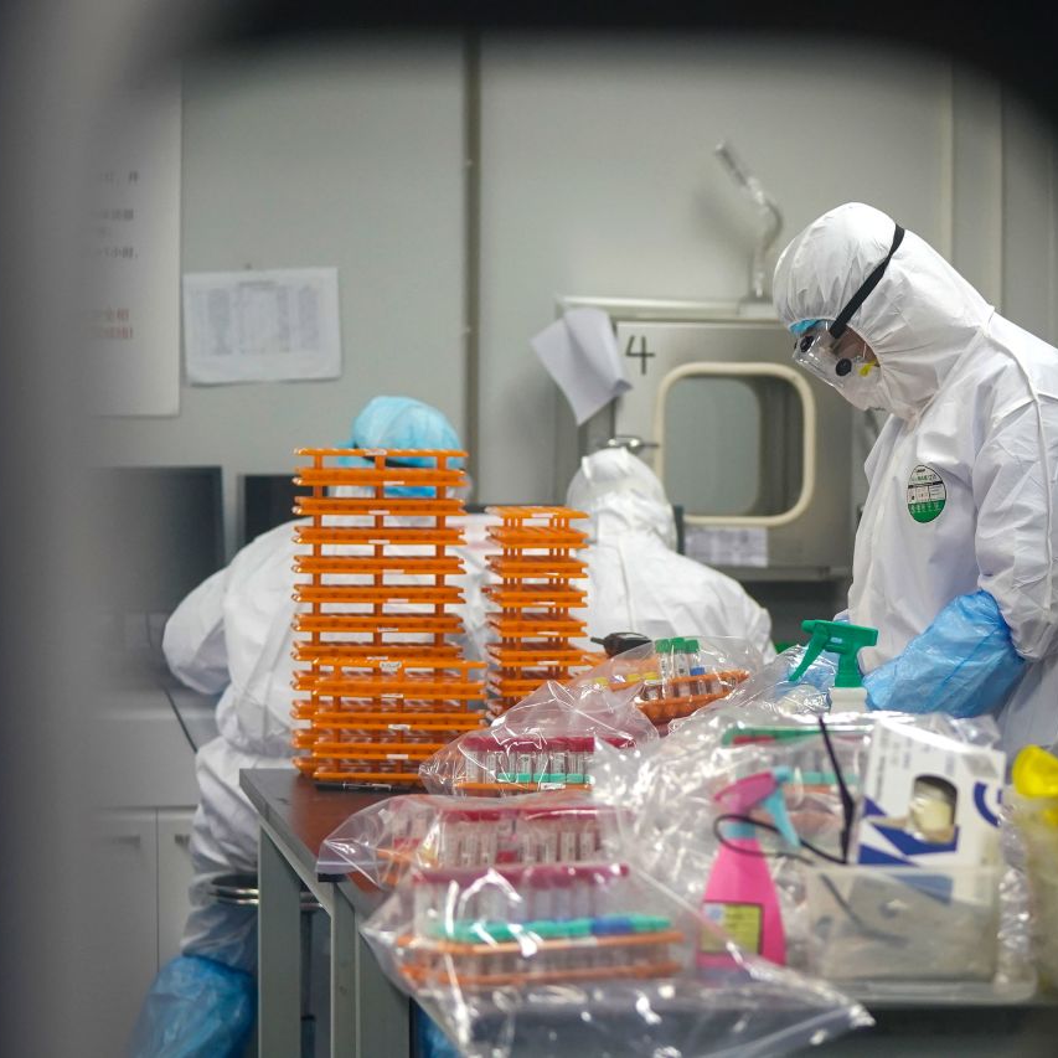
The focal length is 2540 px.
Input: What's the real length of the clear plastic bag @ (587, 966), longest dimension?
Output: around 0.51 m
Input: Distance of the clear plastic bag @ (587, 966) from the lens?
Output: 2.51 m from the camera.
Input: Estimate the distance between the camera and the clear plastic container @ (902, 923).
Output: 2.56 m or so.
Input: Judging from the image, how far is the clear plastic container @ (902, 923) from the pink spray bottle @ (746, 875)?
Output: The distance is about 0.18 m.
